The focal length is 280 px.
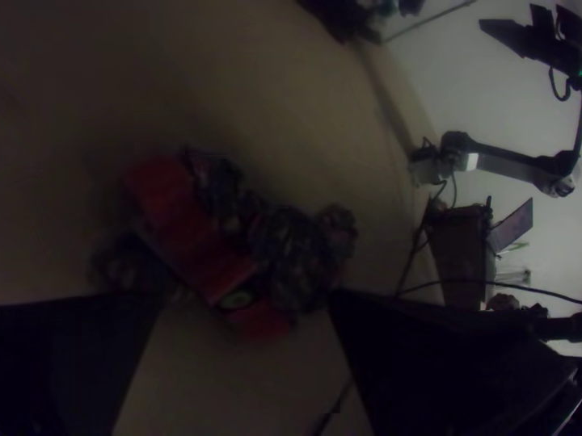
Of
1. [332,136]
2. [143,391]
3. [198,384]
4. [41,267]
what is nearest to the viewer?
[41,267]

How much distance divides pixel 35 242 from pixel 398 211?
533 mm

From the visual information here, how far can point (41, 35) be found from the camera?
14.6 centimetres

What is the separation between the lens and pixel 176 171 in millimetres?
191

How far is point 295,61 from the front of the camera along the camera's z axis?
369mm

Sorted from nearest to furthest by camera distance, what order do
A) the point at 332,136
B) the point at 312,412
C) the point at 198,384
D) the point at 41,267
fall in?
1. the point at 41,267
2. the point at 198,384
3. the point at 312,412
4. the point at 332,136

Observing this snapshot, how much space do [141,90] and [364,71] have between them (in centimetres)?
44.8

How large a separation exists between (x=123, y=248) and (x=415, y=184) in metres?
0.565

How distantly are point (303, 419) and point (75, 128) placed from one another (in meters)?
0.425

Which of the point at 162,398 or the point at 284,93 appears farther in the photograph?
the point at 284,93

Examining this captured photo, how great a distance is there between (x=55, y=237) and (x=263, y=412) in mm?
284

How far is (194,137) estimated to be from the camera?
0.832ft

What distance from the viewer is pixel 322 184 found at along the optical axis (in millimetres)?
364

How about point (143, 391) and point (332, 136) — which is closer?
point (143, 391)

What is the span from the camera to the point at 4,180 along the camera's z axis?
13.2 cm

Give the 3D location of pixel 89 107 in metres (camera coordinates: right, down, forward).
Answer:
(-0.174, -0.102, 0.186)

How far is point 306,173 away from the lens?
347 mm

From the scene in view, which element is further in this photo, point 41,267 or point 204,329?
point 204,329

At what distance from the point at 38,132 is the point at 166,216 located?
14.4 centimetres

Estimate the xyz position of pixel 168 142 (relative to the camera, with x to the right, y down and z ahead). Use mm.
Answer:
(-112, -72, 235)

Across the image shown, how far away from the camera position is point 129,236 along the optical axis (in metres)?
0.203

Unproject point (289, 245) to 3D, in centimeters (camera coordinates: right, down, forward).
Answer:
(-0.1, 2.4, 25.1)

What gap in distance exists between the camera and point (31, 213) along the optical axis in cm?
14.8
